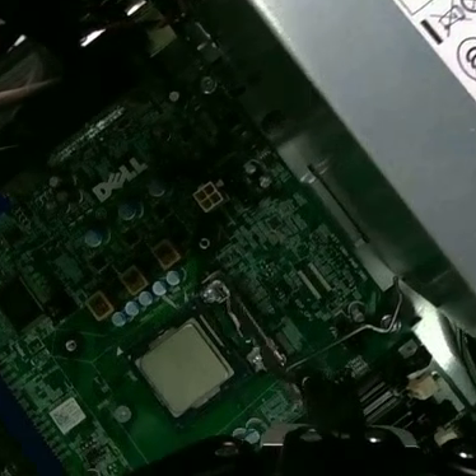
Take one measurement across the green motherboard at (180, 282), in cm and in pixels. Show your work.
Real size ≈ 15.9 cm
Edges: (20, 400), (307, 190)
Size in pixels = sqrt((307 - 20)^2 + (400 - 190)^2) = 356 px
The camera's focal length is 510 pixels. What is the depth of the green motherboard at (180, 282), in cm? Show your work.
Distance = focal length * real size / size in pixels = 510 * 15.9 / 356 = 22.8 cm
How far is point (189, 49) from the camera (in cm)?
22.2
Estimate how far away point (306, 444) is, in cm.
10.1
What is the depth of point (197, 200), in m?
0.212
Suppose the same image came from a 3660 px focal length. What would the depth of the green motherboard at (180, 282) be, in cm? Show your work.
Distance = focal length * real size / size in pixels = 3660 * 15.9 / 356 = 163.5 cm
